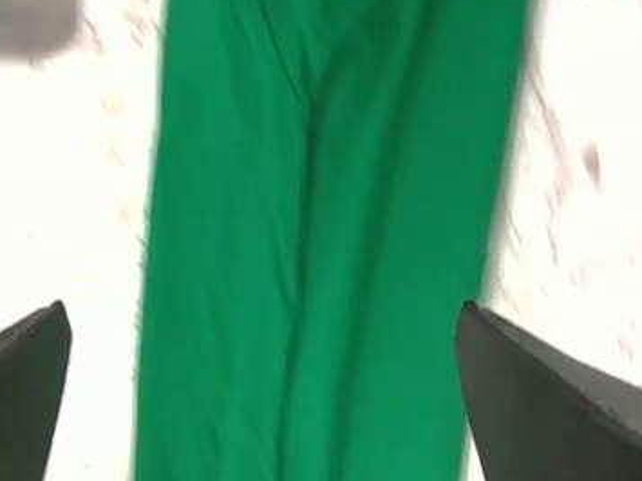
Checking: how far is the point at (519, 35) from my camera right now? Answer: roughly 0.305 meters
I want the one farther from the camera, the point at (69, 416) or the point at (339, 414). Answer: the point at (69, 416)
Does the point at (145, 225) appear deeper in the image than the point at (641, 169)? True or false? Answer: true
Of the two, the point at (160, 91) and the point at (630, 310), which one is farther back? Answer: the point at (160, 91)
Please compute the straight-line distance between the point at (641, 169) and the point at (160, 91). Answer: roughly 0.250 meters
